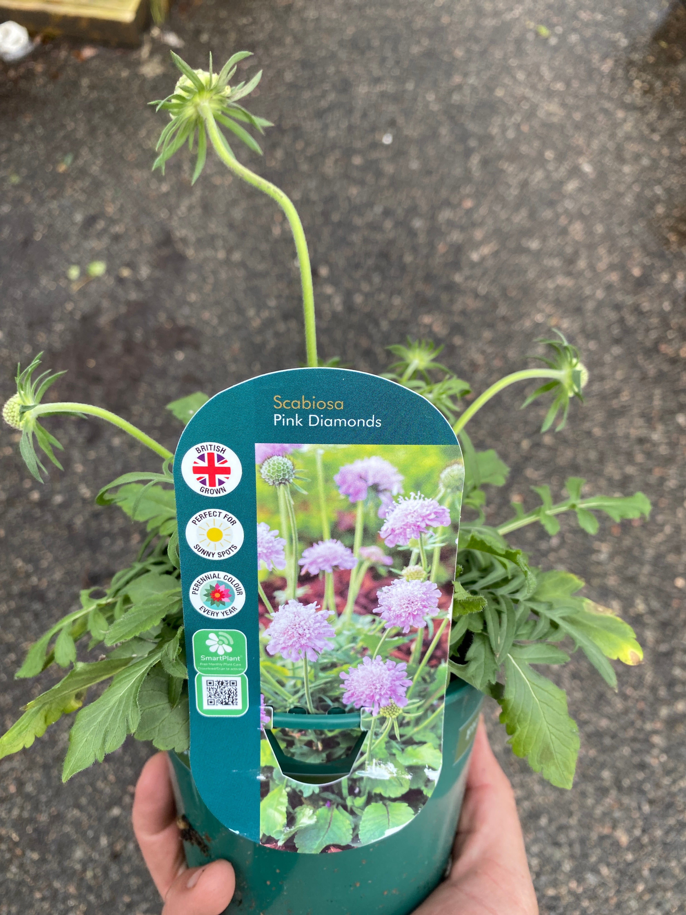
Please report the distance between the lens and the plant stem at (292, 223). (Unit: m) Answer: 0.368 m
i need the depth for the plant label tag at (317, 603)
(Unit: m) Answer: 0.378 m
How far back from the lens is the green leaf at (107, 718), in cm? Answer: 37.9 cm
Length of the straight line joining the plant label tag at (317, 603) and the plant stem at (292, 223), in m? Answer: 0.139 m
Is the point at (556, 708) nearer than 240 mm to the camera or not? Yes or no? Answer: No
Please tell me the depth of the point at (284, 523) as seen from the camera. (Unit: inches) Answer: 14.2 in
